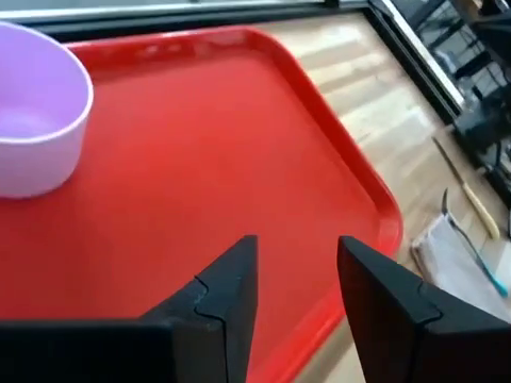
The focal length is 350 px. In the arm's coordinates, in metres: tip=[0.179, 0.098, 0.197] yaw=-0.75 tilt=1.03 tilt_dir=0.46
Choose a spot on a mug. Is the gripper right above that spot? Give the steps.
Mug: at (9, 111)
Going straight down, the gripper lands at: (149, 348)
Offset right in the image ≈ -0.141 m
Offset up in the image ≈ 0.148 m
Image right, in the arm's axes = (cos(yaw), sin(yaw)) = (cos(-0.75), sin(-0.75)) = (0.732, -0.682)
Image up, in the arm's axes = (-sin(yaw), cos(yaw)) = (0.682, 0.732)
Move = offset right · image right + offset up · image up = -0.141 · (0.732, -0.682) + 0.148 · (0.682, 0.732) = (-0.002, 0.204) m
Target = tip + move = (0.179, 0.098) + (-0.002, 0.204) = (0.177, 0.302) m
Length of the move = √((-0.002)² + 0.204²) = 0.204 m
Lined up (within 0.02 m)? 0.204 ≥ 0.02, so no
